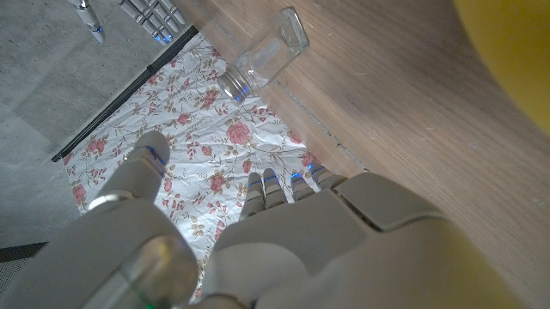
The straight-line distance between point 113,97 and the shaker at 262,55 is 1.028 m.
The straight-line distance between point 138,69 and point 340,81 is 1.009 m.
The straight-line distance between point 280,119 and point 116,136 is 0.718 m.
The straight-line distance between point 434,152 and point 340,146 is 0.176 m.
